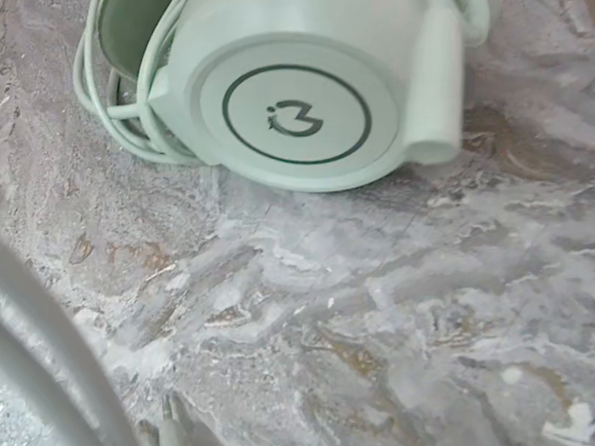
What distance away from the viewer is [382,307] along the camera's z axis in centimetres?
21.2

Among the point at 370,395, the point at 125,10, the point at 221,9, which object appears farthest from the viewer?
the point at 125,10

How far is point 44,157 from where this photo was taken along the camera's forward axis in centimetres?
30.2

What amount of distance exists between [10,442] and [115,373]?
2.09 inches

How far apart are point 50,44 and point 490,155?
0.302 meters

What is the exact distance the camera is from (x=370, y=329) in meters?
0.208

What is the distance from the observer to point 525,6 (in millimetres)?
269

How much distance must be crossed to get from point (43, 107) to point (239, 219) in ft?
0.585

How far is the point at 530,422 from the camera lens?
0.185 metres

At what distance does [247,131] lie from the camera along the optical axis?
208mm

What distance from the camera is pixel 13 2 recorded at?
421 mm

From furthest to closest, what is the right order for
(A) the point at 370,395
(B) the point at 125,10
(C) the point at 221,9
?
(B) the point at 125,10 → (A) the point at 370,395 → (C) the point at 221,9

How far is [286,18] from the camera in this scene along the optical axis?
16.4cm

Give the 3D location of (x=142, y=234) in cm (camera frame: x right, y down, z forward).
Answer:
(-7.6, 0.5, 25.4)

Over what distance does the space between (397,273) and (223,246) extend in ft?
0.236

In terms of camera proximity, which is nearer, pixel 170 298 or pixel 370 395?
pixel 370 395

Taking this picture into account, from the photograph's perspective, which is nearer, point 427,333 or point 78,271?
point 427,333

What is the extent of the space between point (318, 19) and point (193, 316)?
0.399 ft

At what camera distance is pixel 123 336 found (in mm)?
227

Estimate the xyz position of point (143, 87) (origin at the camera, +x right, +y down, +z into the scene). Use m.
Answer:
(-0.065, -0.053, 0.217)

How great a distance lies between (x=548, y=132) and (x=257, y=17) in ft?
0.413

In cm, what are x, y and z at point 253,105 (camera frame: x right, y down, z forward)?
(-1.7, -3.9, 19.5)

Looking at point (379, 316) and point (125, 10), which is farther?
point (125, 10)
